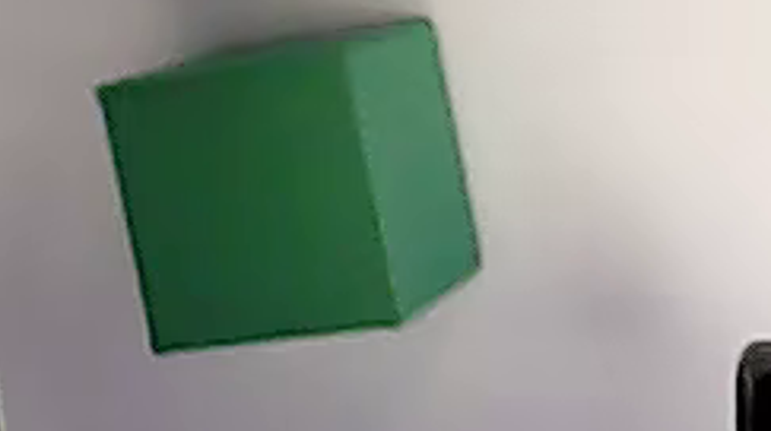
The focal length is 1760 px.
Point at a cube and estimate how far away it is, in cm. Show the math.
Pixel: (293, 175)
Edge pixels: (264, 49), (321, 332)
Size in the image = sqrt((321 - 264)**2 + (332 - 49)**2) = 289 px
Real size ~ 2.1 cm
Distance from the camera = focal length * real size / size in the image = 1760 * 2.1 / 289 = 12.8 cm
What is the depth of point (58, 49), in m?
0.156
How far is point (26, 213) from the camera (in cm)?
15.9
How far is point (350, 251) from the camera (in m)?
0.123
